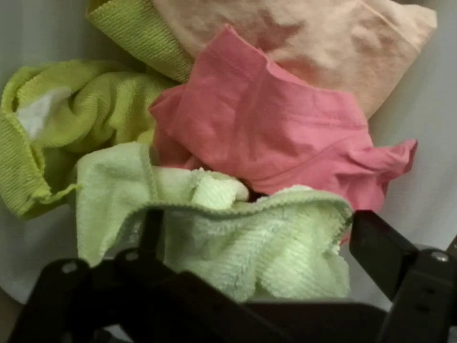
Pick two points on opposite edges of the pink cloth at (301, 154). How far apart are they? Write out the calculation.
True span ≈ 12.8 cm
Edge pixels: (178, 86), (383, 200)
Span in pixels = √((383 - 178)² + (200 - 86)²) = 235 px
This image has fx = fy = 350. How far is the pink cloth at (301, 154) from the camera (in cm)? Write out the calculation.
Depth = focal length × true span / span in pixels = 350 × 12.8 / 235 = 19.1 cm
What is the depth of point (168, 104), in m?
0.204
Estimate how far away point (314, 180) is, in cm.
16.5
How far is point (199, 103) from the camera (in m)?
0.190
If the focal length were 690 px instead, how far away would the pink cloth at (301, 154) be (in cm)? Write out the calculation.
Depth = focal length × true span / span in pixels = 690 × 12.8 / 235 = 37.6 cm
